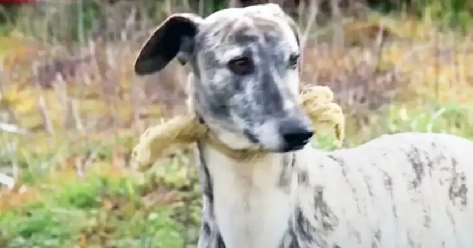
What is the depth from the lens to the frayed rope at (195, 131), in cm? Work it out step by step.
Opposite edges: (133, 148), (344, 122)
Actual span parallel to the image plane: about 24.8 cm
Span in pixels = sqrt((344 - 133)^2 + (148 - 122)^2) = 213 px
Focal length: about 1580 px
Depth = focal length * actual span / span in pixels = 1580 * 24.8 / 213 = 184.0 cm
